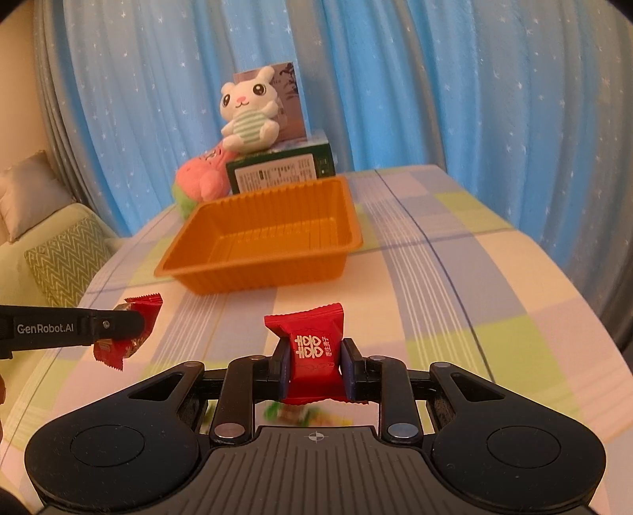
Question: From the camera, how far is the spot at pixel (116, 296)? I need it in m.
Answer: Approx. 0.449 m

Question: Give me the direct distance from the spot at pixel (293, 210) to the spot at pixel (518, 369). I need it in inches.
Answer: Approx. 16.5 in

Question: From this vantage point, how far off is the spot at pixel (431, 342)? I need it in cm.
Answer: Approx. 27.5 cm

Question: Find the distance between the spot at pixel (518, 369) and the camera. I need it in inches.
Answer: Approx. 8.7 in

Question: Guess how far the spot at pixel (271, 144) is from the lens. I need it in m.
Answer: Approx. 0.553 m

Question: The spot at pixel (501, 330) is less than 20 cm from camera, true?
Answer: No

